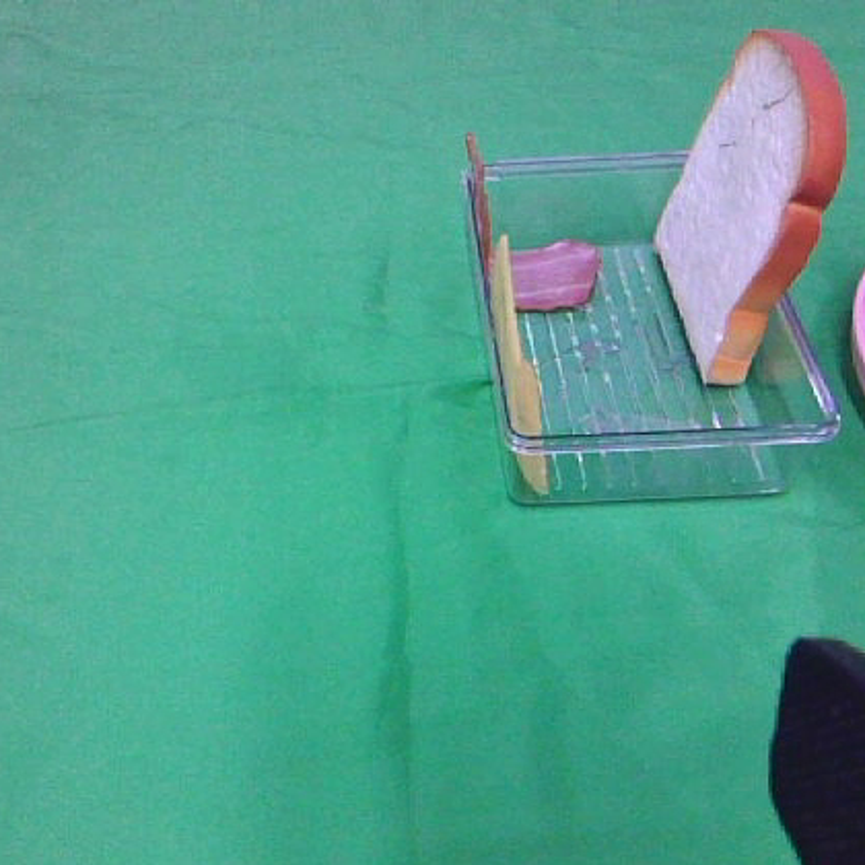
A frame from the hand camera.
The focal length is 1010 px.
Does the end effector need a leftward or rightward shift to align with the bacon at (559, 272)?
right

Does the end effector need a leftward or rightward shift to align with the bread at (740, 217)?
right

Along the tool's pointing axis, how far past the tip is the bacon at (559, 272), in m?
0.419

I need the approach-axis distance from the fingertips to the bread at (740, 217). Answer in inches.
13.7

